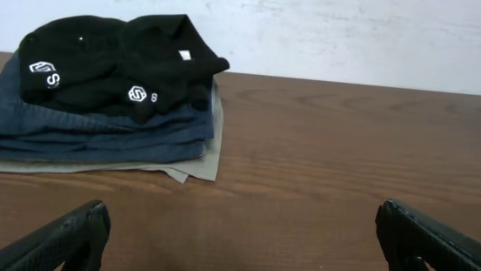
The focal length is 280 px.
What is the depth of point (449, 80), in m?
0.649
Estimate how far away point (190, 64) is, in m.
0.358
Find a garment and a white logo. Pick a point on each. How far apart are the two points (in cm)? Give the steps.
Garment: pixel (104, 65), depth ≈ 30.5 cm
White logo: pixel (43, 66), depth ≈ 29.1 cm
Difference across the image ≈ 5.8 cm
Depth difference = 30.5 − 29.1 = 1.4 cm
Distance = √(difference across the image² + depth difference²) = √(5.8² + 1.4²) = 6.0 cm
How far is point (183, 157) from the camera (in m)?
0.324
